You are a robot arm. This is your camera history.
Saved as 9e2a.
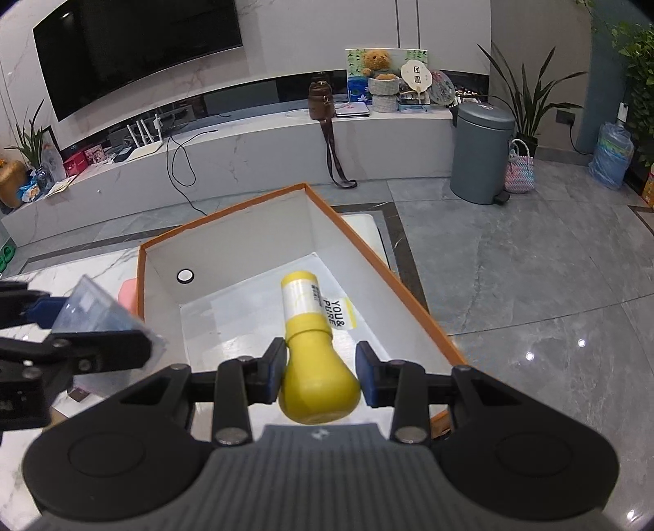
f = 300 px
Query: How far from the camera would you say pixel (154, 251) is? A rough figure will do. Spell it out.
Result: Thirty-two centimetres.
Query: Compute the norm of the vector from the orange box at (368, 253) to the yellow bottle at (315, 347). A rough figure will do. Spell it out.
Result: Sixteen centimetres.
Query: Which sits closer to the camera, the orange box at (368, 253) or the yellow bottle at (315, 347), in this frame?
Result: The yellow bottle.
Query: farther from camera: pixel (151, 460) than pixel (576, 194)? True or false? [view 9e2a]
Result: False.
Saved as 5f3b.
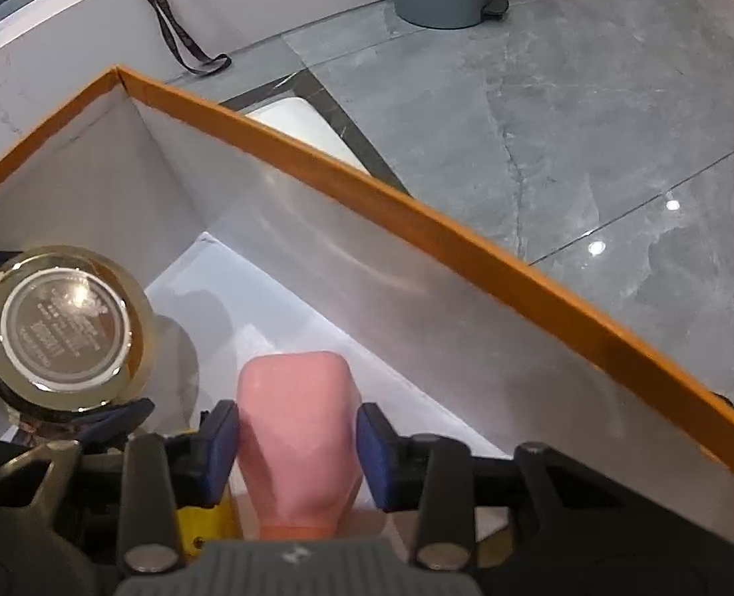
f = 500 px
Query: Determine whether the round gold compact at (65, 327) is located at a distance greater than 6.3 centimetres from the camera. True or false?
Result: True.
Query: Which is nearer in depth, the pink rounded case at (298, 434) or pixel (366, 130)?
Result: The pink rounded case at (298, 434).
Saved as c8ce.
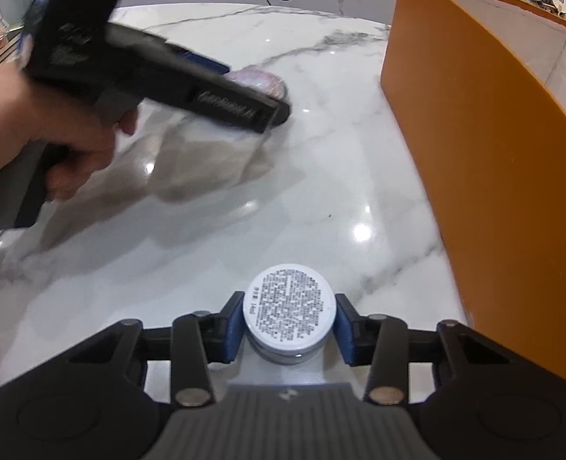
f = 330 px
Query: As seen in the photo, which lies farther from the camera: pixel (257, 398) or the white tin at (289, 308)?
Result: The white tin at (289, 308).
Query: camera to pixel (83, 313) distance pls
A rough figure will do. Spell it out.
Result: Seventeen centimetres.
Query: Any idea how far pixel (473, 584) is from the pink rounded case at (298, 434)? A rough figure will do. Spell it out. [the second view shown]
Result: Seven centimetres.
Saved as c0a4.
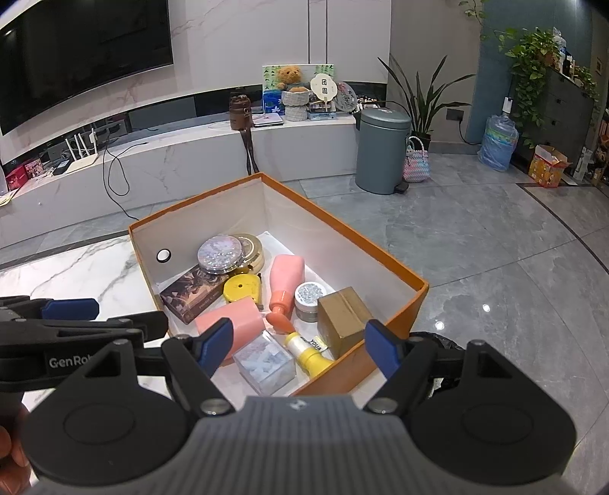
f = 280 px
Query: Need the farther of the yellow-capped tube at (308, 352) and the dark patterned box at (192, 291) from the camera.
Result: The dark patterned box.
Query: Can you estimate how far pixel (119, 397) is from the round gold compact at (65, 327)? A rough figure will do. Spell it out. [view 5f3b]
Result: Three centimetres.
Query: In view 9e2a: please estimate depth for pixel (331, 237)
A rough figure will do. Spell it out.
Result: Thirty-four centimetres.
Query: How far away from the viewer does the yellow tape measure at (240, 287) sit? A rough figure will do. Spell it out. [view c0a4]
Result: Thirty-eight centimetres.
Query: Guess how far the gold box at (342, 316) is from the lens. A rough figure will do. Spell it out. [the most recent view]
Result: Twenty-nine centimetres.
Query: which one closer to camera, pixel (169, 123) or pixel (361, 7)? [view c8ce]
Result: Pixel (169, 123).
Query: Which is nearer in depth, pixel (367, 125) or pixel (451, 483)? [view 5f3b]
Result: Pixel (451, 483).
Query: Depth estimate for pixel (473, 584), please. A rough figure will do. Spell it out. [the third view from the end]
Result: Five centimetres.
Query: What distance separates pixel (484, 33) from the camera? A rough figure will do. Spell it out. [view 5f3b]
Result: One hundred four centimetres.
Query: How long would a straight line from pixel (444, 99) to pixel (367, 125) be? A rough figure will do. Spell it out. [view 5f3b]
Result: Seventeen centimetres.
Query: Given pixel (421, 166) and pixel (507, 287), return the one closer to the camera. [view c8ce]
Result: Pixel (507, 287).
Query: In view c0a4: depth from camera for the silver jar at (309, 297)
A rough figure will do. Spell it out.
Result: Thirty-five centimetres.
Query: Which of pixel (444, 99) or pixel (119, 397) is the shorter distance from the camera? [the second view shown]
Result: Pixel (119, 397).
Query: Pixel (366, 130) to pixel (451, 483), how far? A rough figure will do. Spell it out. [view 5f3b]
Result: Eighty-nine centimetres.
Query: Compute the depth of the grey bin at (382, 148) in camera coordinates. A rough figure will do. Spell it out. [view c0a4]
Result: One hundred twenty-three centimetres.
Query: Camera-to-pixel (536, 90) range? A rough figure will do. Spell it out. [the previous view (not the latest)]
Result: Ten centimetres.
